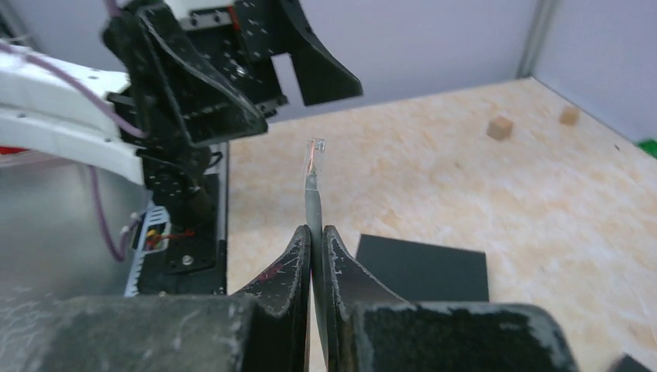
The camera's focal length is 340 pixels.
The z-distance from the camera to pixel 370,173 is 58 centimetres.
From the lens, pixel 21,198 is about 60 centimetres away.
Looking at pixel 617,233 and pixel 590,55, the one further back is pixel 590,55.
From where the picture was taken, pixel 63,50 is about 60 centimetres away.
Looking at pixel 411,280 and pixel 307,70, what sits nearer the lens is pixel 307,70.
